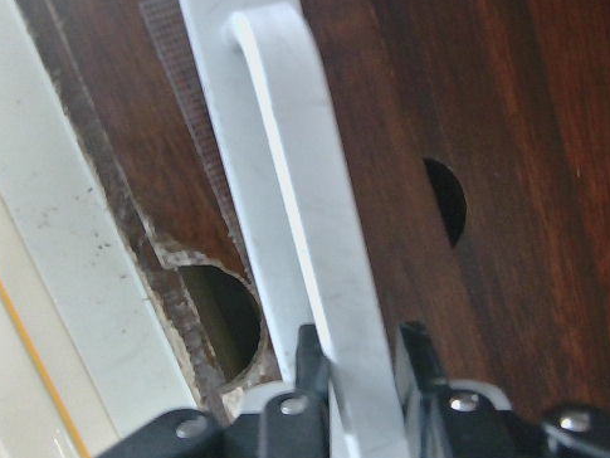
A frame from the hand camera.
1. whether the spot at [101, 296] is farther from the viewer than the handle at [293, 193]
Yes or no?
Yes.
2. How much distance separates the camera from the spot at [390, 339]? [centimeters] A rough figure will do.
18
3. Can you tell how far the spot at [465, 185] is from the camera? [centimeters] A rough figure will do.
21
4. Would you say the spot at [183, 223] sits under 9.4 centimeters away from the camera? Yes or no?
No.
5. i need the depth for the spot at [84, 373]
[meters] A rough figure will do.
0.20
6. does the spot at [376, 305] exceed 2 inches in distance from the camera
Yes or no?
Yes.
